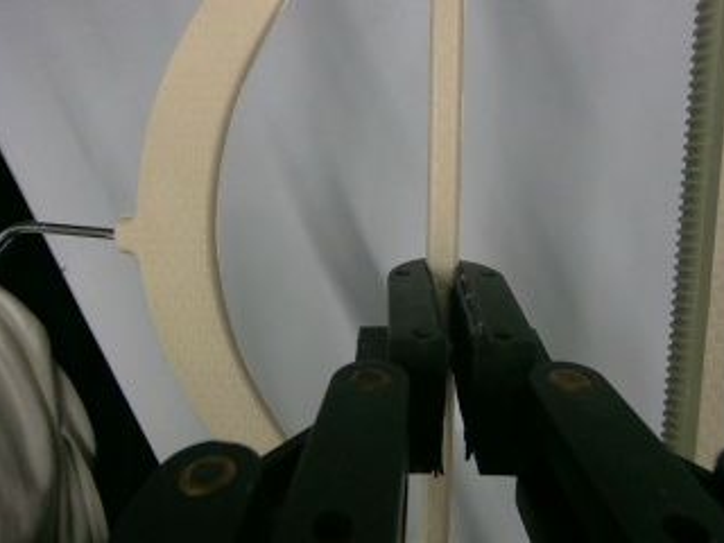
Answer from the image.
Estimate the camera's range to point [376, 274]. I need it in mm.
174 mm
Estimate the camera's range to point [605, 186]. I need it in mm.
154 mm
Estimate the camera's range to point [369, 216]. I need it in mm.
172 mm
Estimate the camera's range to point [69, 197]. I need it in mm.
196 mm
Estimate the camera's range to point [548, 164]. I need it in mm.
157 mm
